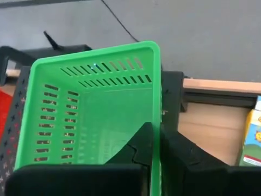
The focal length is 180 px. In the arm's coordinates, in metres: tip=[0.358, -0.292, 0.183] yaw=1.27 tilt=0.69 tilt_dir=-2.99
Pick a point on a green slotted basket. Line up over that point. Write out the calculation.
Green slotted basket: at (89, 120)
Where the gripper would land: (186, 137)
Offset right in the picture ≈ -0.083 m
Offset up in the picture ≈ 0.014 m
Picture right, in the arm's axes = (cos(yaw), sin(yaw)) = (cos(1.27), sin(1.27)) = (0.296, 0.955)
Picture up, in the arm's axes = (-sin(yaw), cos(yaw)) = (-0.955, 0.296)
Move = offset right × picture right + offset up × picture up = -0.083 × (0.296, 0.955) + 0.014 × (-0.955, 0.296) = (-0.038, -0.075) m
New position = tip + move = (0.358, -0.292) + (-0.038, -0.075) = (0.320, -0.367) m
Distance to move = √((-0.038)² + (-0.075)²) = 0.084 m
Lined up to begin with (within 0.02 m)? 0.084 ≥ 0.02, so no
